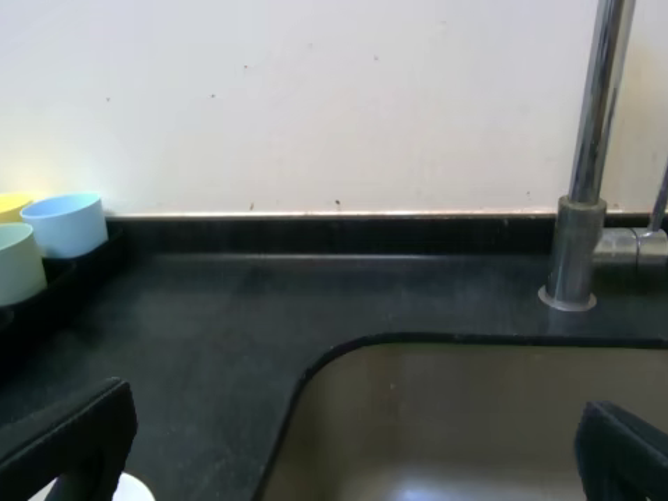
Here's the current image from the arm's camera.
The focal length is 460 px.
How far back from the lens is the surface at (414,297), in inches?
It's 16.5 in away.
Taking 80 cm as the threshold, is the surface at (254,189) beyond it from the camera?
Nope
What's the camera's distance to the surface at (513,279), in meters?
That's 0.430 m.
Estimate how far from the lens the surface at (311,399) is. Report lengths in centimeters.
It's 33.4 cm away.
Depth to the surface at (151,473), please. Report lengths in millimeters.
The surface at (151,473) sits about 279 mm away.
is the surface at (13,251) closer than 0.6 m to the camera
Yep
